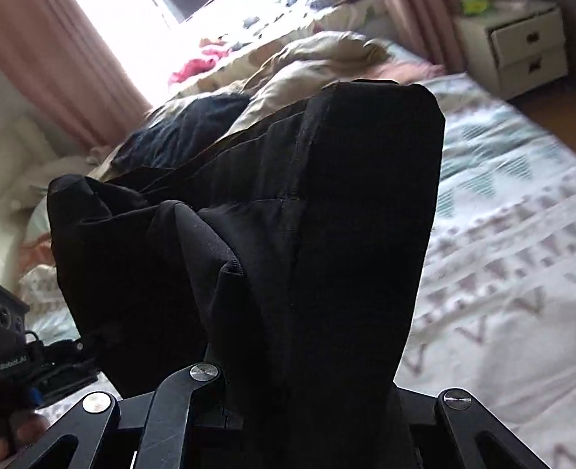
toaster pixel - no toaster in this image
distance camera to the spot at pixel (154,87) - 164.5 cm
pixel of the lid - not in the image
